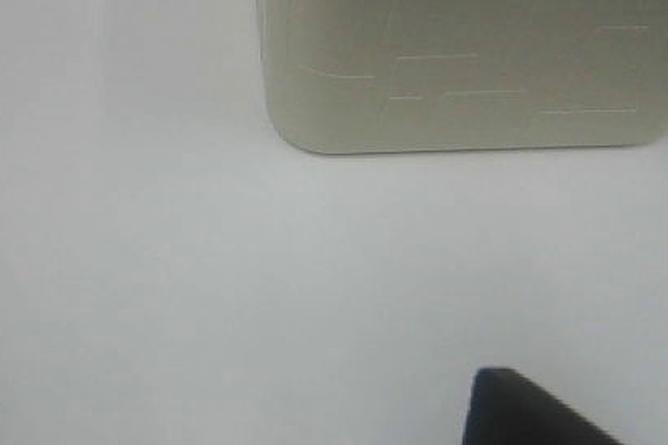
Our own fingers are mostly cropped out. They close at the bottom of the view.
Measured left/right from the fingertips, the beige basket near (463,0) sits ten centimetres right.
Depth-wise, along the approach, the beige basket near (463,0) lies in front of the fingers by twenty-three centimetres.
